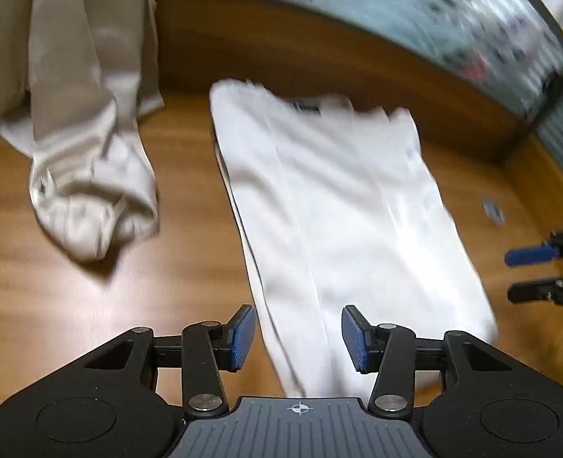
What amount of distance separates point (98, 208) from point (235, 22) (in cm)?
21.4

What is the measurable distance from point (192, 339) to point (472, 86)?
46.1 centimetres

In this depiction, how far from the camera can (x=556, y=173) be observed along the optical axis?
392mm

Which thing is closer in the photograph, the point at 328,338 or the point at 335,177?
the point at 328,338

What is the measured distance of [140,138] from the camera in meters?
0.224

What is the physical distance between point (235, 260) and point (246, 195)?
4.9 cm

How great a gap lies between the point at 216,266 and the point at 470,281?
0.217 metres

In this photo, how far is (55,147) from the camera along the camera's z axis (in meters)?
0.172

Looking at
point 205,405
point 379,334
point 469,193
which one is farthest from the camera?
point 469,193

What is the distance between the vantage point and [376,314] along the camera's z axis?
0.192 metres

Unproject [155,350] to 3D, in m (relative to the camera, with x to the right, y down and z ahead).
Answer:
(-0.035, 0.033, 0.078)

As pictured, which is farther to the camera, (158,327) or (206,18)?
(206,18)

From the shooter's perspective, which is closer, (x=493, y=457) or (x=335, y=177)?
(x=493, y=457)

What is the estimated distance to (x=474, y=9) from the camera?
0.266 metres

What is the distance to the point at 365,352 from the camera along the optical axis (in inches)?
3.31

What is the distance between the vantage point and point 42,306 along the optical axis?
12.8 cm

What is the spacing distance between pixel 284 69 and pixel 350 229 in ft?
0.626

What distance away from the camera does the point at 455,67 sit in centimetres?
33.3

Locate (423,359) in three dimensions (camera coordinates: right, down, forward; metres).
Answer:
(0.039, 0.036, 0.075)

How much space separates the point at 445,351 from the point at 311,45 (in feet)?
1.015

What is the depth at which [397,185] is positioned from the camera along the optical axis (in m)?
0.289

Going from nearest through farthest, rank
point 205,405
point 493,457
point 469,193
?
point 493,457
point 205,405
point 469,193

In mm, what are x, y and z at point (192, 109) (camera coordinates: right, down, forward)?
(-84, -110, 269)
